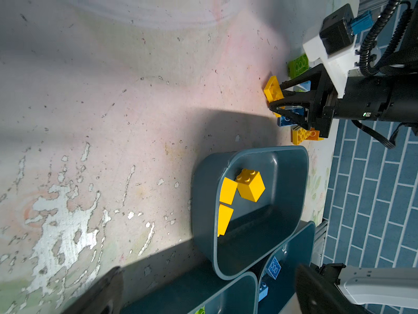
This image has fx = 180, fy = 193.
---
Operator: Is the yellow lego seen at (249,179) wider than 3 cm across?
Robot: yes
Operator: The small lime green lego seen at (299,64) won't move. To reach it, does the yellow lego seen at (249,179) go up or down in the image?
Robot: up
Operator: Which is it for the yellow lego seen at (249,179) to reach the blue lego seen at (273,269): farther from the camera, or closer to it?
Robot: farther
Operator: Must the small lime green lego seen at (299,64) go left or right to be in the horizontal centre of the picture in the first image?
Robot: left
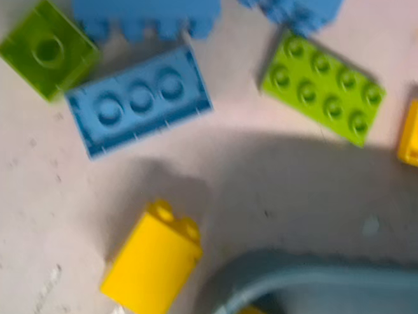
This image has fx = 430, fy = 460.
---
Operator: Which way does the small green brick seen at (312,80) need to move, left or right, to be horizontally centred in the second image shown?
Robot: left
